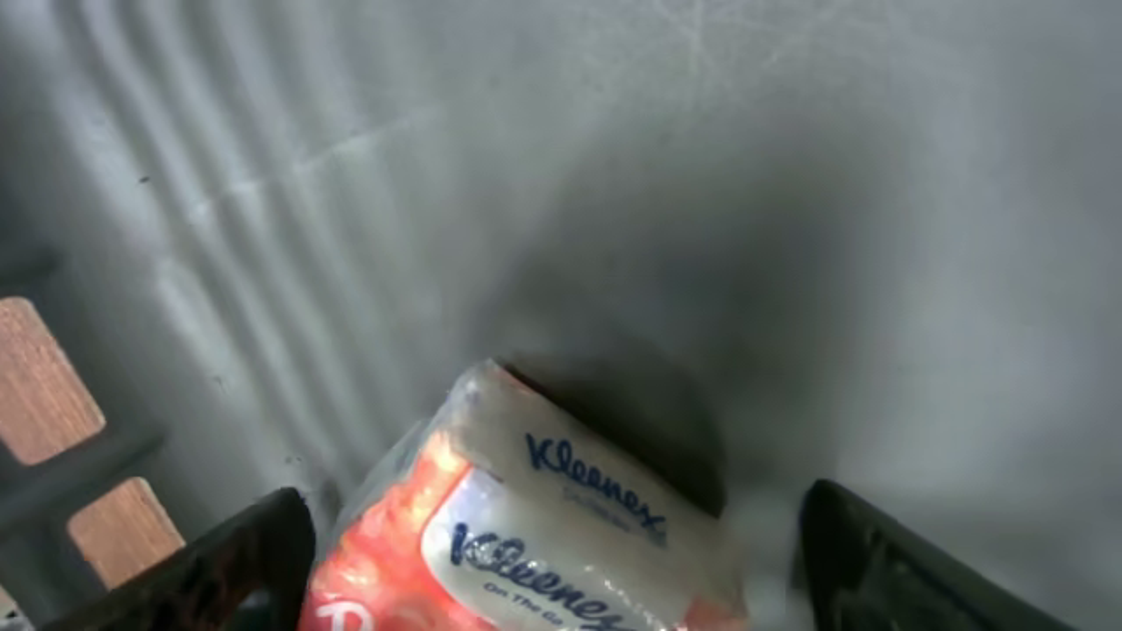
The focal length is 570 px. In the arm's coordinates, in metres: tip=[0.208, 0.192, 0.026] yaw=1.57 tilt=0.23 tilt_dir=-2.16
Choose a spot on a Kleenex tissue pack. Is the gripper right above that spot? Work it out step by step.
Kleenex tissue pack: at (516, 531)
Where the gripper would land: (557, 517)
Error right in the picture ~ -0.001 m
Error up in the picture ~ 0.013 m (measured parallel to the ground, though from here the point appears below the landing spot)
Picture right, in the arm's axes = (cos(yaw), sin(yaw)) = (cos(1.57), sin(1.57)) = (0.001, 1.000)
Picture up, in the arm's axes = (-sin(yaw), cos(yaw)) = (-1.000, 0.001)
Move = error right * picture right + error up * picture up = -0.001 * (0.001, 1.000) + 0.013 * (-1.000, 0.001) = (-0.013, -0.001) m
Goal = tip + move = (0.208, 0.192) + (-0.013, -0.001) = (0.195, 0.191) m
Distance to move = sqrt((-0.013)**2 + (-0.001)**2) = 0.013 m
Lined up (within 0.02 m)? 0.013 < 0.02, so yes
